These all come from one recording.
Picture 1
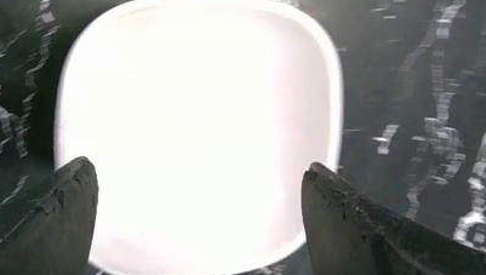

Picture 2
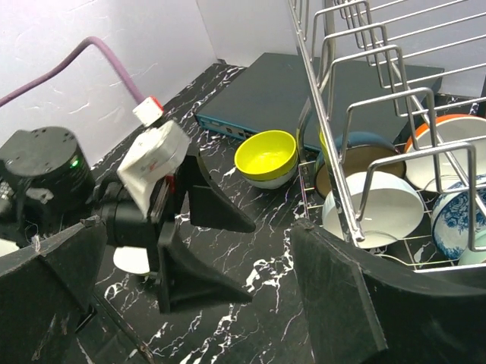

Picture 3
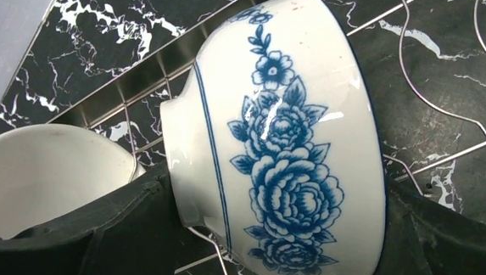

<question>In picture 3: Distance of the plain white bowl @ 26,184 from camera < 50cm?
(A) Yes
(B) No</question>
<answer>A</answer>
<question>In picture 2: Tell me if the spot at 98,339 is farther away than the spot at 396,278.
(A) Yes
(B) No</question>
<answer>A</answer>
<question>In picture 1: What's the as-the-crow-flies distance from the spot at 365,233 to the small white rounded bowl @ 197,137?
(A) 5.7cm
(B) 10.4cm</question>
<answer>B</answer>
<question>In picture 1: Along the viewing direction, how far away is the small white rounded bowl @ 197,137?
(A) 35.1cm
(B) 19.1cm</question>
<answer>B</answer>
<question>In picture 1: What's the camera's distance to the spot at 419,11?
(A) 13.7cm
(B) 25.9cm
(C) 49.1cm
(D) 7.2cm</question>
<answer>B</answer>
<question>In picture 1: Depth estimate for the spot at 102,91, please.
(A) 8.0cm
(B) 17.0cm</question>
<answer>B</answer>
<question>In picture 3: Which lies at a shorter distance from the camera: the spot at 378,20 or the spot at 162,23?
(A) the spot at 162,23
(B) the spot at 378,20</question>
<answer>B</answer>
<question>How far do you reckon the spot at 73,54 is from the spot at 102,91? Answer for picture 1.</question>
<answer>1.6cm</answer>
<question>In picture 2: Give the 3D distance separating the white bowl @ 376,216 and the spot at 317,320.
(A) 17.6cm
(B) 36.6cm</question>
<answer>B</answer>
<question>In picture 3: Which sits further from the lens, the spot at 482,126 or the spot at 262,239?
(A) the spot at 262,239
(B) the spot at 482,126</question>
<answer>B</answer>
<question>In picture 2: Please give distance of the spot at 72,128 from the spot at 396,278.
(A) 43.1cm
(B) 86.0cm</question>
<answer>B</answer>
